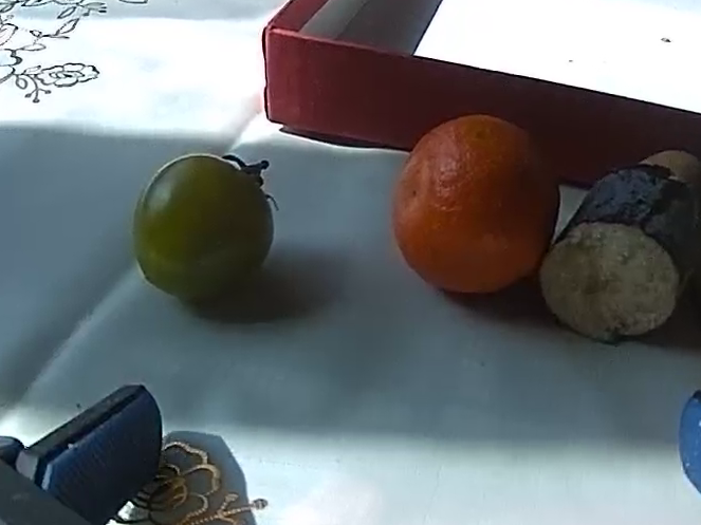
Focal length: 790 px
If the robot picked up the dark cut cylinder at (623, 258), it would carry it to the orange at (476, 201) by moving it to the left in the frame.
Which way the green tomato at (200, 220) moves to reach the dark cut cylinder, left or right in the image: right.
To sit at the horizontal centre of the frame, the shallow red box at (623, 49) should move left.
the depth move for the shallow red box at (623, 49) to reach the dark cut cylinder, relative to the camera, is closer
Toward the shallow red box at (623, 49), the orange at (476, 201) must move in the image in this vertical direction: up.
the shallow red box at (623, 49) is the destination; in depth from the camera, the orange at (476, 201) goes farther
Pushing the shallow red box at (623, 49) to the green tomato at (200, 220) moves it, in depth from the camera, closer
